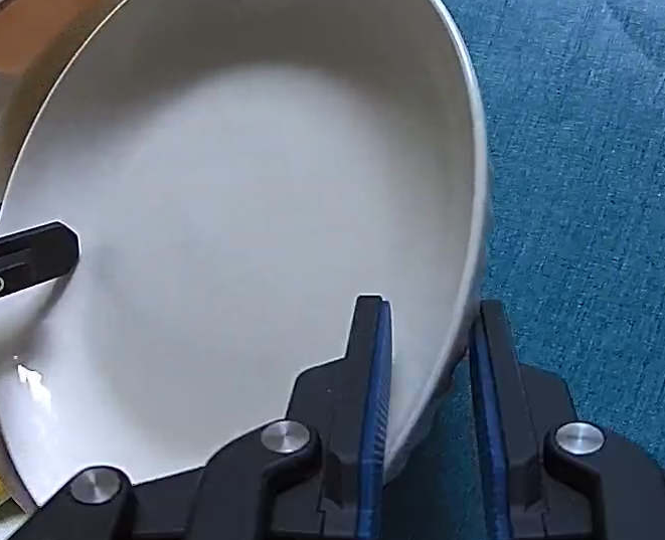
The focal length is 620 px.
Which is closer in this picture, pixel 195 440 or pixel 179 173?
pixel 195 440

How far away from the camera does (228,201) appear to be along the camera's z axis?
151mm

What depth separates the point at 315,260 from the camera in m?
0.136

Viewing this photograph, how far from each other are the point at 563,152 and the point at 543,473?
0.344 feet

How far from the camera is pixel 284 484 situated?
7.6cm

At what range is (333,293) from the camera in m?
0.132

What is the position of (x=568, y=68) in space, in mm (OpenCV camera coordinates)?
(66, -56, 158)

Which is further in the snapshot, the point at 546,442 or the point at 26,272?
the point at 26,272

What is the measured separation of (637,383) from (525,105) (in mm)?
82

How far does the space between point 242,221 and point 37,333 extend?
0.070 meters

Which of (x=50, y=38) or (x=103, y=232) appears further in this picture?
(x=50, y=38)

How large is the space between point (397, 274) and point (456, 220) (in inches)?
0.66

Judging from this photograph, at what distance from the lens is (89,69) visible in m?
0.170

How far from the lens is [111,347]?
0.507 ft

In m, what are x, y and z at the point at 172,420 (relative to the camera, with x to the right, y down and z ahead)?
(-0.038, 0.036, 0.140)

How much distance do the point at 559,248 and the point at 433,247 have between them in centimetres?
4.7

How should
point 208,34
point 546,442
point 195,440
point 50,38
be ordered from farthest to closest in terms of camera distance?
point 50,38, point 208,34, point 195,440, point 546,442

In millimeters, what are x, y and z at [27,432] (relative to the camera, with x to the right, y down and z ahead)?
(-78, 44, 141)

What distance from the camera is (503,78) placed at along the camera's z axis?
16.6 cm

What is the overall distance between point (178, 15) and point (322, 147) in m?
0.063

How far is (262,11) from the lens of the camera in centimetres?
15.1

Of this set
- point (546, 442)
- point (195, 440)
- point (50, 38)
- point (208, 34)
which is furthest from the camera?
point (50, 38)

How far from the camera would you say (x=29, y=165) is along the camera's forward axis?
0.171m
